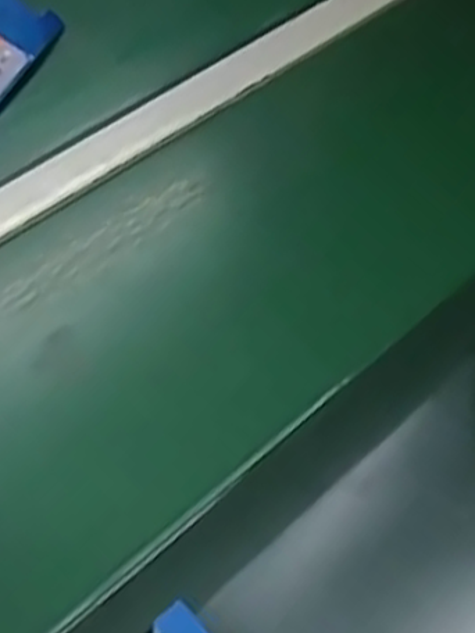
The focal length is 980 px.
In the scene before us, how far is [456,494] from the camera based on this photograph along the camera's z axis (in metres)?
0.626

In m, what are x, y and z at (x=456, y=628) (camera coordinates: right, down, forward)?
(0.125, 0.177, 0.582)

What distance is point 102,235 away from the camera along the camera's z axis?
71.0 centimetres

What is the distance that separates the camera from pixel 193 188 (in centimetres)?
73.4

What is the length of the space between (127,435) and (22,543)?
0.095 meters

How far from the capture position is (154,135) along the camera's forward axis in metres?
0.784

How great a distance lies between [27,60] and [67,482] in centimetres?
34.0

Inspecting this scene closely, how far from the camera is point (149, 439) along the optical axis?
68.5 centimetres

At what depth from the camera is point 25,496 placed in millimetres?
649

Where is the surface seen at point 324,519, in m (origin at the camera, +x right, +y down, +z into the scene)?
(0.053, 0.122, 0.611)

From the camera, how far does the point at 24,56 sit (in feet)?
2.545

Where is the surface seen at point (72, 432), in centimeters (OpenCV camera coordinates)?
(-10.9, 7.6, 66.4)

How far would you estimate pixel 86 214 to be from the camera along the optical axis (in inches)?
28.67

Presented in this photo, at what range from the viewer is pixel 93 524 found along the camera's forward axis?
66.2 centimetres
